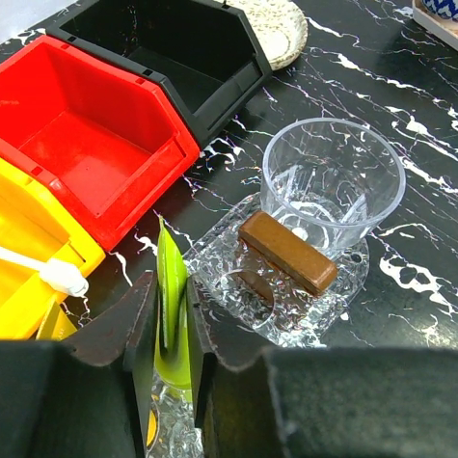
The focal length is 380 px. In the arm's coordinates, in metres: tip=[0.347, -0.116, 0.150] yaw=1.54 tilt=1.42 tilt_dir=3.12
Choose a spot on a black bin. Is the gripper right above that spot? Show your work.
Black bin: pixel (195, 47)
Spot straight below the gripper: (171, 283)
Error right in the picture ≈ 0.011 m
Error up in the picture ≈ 0.313 m
Picture right, in the arm's axes = (cos(yaw), sin(yaw)) = (cos(1.54), sin(1.54)) = (0.031, 1.000)
Picture up, in the arm's axes = (-sin(yaw), cos(yaw)) = (-1.000, 0.031)
Move = error right × picture right + error up × picture up = 0.011 × (0.031, 1.000) + 0.313 × (-1.000, 0.031) = (-0.313, 0.021) m
Goal = tip + move = (0.347, -0.116) + (-0.313, 0.021) = (0.034, -0.095) m
Distance to move = √((-0.313)² + 0.021²) = 0.314 m
Lined up (within 0.02 m)? 0.314 ≥ 0.02, so no
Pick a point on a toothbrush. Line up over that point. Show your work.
Toothbrush: pixel (60, 274)
Spot straight below the gripper: (171, 283)
Error right in the picture ≈ -0.082 m
Error up in the picture ≈ 0.046 m
Picture right, in the arm's axes = (cos(yaw), sin(yaw)) = (cos(1.54), sin(1.54)) = (0.031, 1.000)
Picture up, in the arm's axes = (-sin(yaw), cos(yaw)) = (-1.000, 0.031)
Move = error right × picture right + error up × picture up = -0.082 × (0.031, 1.000) + 0.046 × (-1.000, 0.031) = (-0.049, -0.081) m
Goal = tip + move = (0.347, -0.116) + (-0.049, -0.081) = (0.298, -0.197) m
Distance to move = √((-0.049)² + (-0.081)²) = 0.095 m
Already lined up (within 0.02 m)? 0.095 ≥ 0.02, so no
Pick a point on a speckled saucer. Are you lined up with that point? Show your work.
Speckled saucer: pixel (278, 21)
Spot straight below the gripper: (171, 283)
Error right in the picture ≈ 0.111 m
Error up in the picture ≈ 0.390 m
Picture right, in the arm's axes = (cos(yaw), sin(yaw)) = (cos(1.54), sin(1.54)) = (0.031, 1.000)
Picture up, in the arm's axes = (-sin(yaw), cos(yaw)) = (-1.000, 0.031)
Move = error right × picture right + error up × picture up = 0.111 × (0.031, 1.000) + 0.390 × (-1.000, 0.031) = (-0.387, 0.123) m
Goal = tip + move = (0.347, -0.116) + (-0.387, 0.123) = (-0.040, 0.007) m
Distance to move = √((-0.387)² + 0.123²) = 0.406 m
Lined up (within 0.02 m)? 0.406 ≥ 0.02, so no
